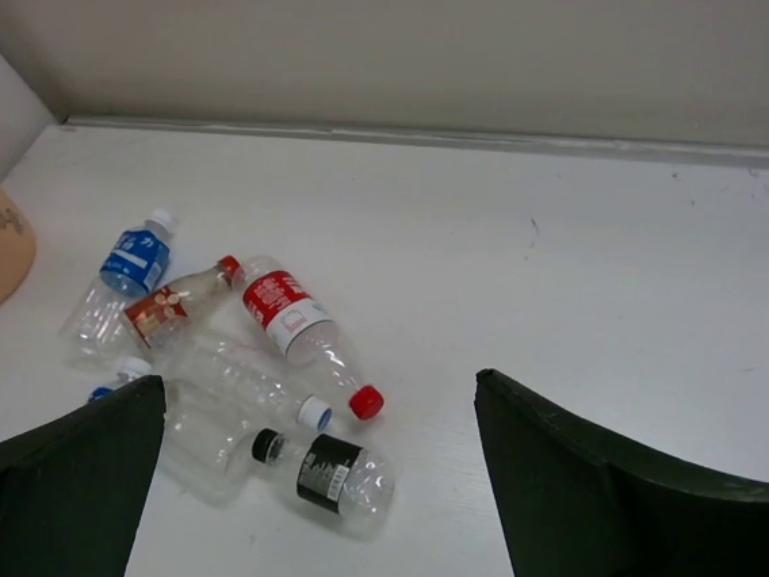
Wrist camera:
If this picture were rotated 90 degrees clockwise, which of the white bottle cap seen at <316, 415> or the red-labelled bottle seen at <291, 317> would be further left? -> the white bottle cap
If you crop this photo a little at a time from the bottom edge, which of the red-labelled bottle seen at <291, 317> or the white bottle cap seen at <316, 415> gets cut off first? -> the white bottle cap
